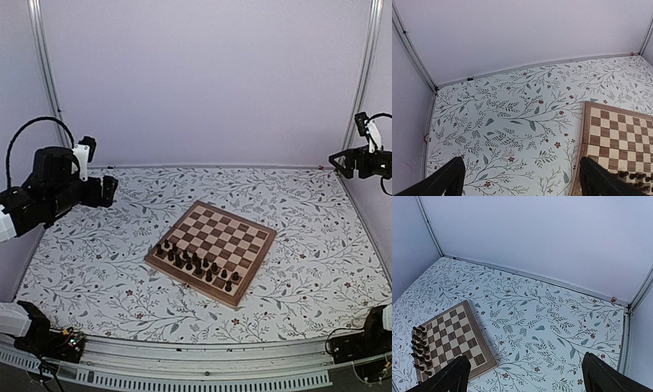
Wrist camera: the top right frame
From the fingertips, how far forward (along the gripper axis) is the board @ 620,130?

18.9 centimeters

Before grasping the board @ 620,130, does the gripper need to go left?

nope

